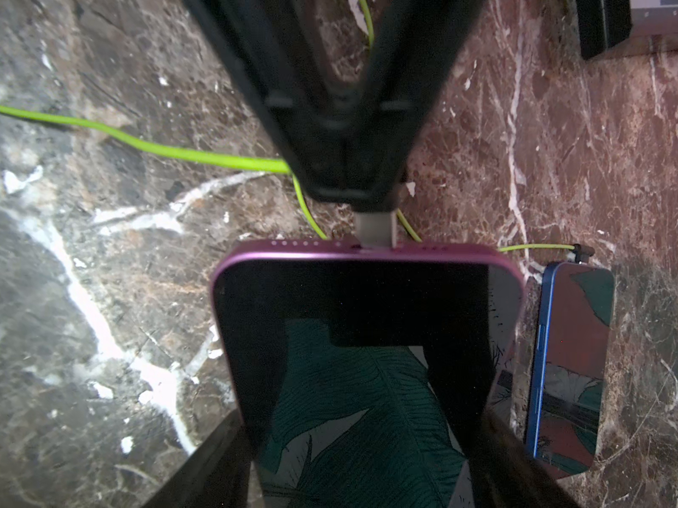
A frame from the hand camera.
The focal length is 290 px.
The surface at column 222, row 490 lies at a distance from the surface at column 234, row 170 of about 111 millimetres.
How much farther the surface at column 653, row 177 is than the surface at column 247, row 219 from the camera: 92 millimetres.
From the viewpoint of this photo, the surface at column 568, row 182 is 197 millimetres away.
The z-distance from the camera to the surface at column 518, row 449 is 72 millimetres.
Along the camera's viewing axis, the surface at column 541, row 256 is 193 millimetres out.
